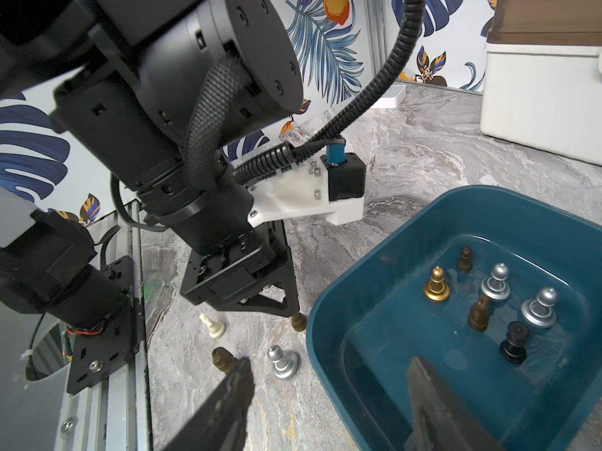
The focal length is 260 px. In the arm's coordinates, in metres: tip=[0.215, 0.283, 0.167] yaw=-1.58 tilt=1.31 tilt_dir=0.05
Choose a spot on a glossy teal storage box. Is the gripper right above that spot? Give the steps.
Glossy teal storage box: at (376, 323)
Going straight down, the gripper lands at: (365, 433)
Error right in the picture ≈ 0.010 m
Error up in the picture ≈ 0.097 m
Picture right, in the arm's axes = (cos(yaw), sin(yaw)) = (cos(-1.58), sin(-1.58)) = (-0.009, -1.000)
Picture up, in the arm's axes = (-sin(yaw), cos(yaw)) = (1.000, -0.009)
Move = error right · picture right + error up · picture up = 0.010 · (-0.009, -1.000) + 0.097 · (1.000, -0.009) = (0.097, -0.011) m
New position = tip + move = (0.215, 0.283) + (0.097, -0.011) = (0.312, 0.272) m
Length of the move = √(0.097² + (-0.011)²) = 0.098 m
Lined up (within 0.02 m)? 0.098 ≥ 0.02, so no
